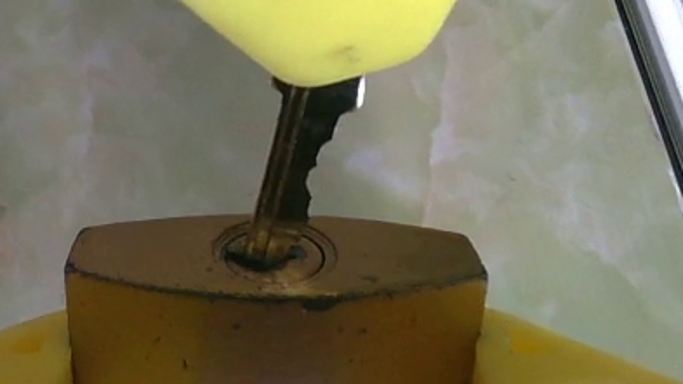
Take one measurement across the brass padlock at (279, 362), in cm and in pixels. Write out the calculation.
Real size ≈ 4.6 cm
Endpoints: (73, 362), (473, 362)
Size in the image = 473 - 73 = 400 px
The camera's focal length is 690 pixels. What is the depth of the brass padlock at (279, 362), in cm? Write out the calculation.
Depth = focal length · real size / size in the image = 690 · 4.6 / 400 = 7.9 cm
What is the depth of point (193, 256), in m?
0.079
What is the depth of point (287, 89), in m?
0.075
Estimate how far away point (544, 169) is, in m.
0.183
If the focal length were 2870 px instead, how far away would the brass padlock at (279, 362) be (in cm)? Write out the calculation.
Depth = focal length · real size / size in the image = 2870 · 4.6 / 400 = 33.0 cm
